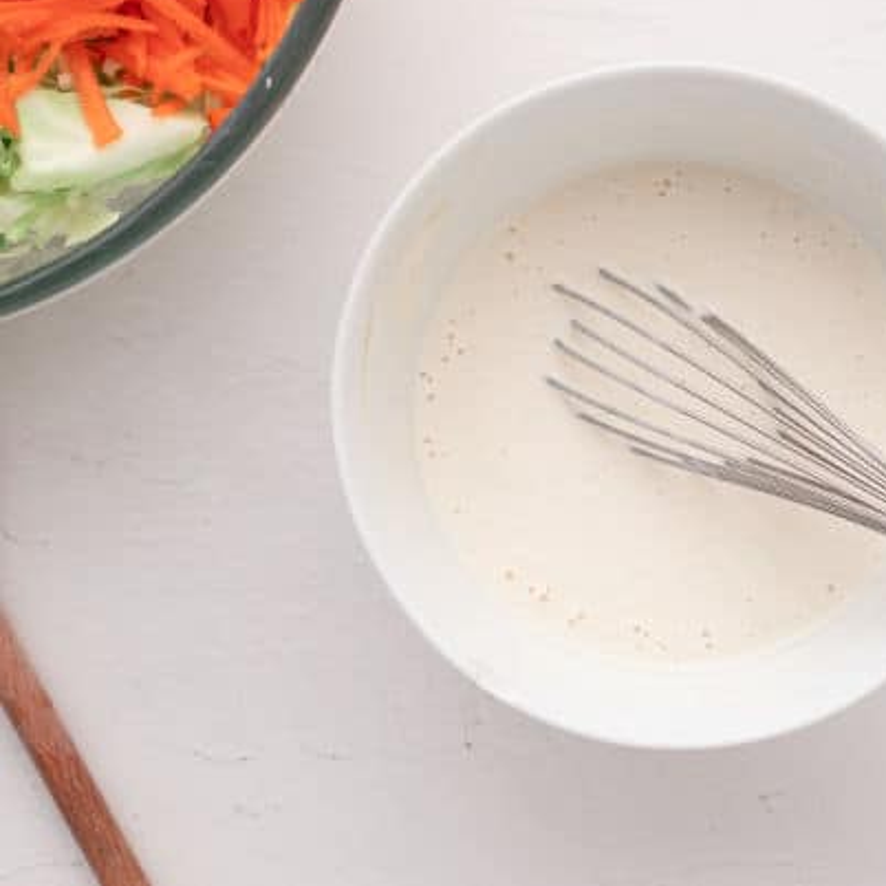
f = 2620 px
Please tell me the depth of the bowl rim located at (355,344) as seen from the camera. No need to be exact. Say it as you would aloud.
Twenty-five inches.
depth from camera for the creamy dressing located at (631,508)
No need to be exact. Say it as you would aloud.
Twenty-six inches.
What's the distance to the white ceramic bowl located at (585,146) from the camera position? No need to be exact. Say it as you would aloud.
Twenty-six inches.
Work out how far the surface at (69,62) is from the camera's viewpoint. No need to be exact. Say it as you would aloud.
Twenty-six inches.
distance camera the surface at (609,627)
No need to be exact. Say it as you would aloud.
Twenty-six inches.
What's the as-the-crow-flies distance from the white ceramic bowl located at (585,146) to the bowl rim located at (355,344)? No need to be exact. Say it as you would aloud.
Three inches.
Let me know the depth of the surface at (184,303). No need to be exact. Say it as you would aloud.
Twenty-eight inches.
Distance of the creamy dressing located at (631,508) relative to the surface at (69,62)? No need to be exact. Say it as you would aloud.
Seven inches.
